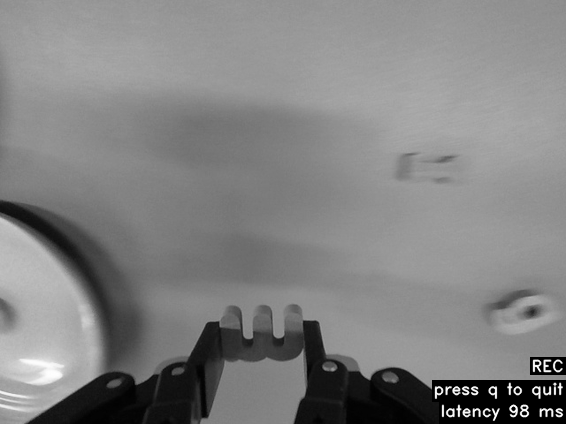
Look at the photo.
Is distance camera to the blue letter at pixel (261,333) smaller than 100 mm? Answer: No.
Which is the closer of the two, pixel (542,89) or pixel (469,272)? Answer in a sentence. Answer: I'd say pixel (542,89).
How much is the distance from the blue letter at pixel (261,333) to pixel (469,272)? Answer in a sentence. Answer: It comes to 153 mm.
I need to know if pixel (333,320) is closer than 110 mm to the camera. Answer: No.
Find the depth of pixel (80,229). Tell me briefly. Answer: Looks like 250 mm.
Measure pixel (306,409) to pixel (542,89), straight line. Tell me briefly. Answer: 212 mm or so.
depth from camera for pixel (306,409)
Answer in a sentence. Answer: I'd estimate 88 mm.
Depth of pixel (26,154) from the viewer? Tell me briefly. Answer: Looks like 240 mm.
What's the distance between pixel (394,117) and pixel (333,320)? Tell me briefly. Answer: Straight line: 143 mm.
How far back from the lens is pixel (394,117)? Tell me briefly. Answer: Estimated at 205 mm.
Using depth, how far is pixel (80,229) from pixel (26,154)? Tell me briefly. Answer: Close to 63 mm.
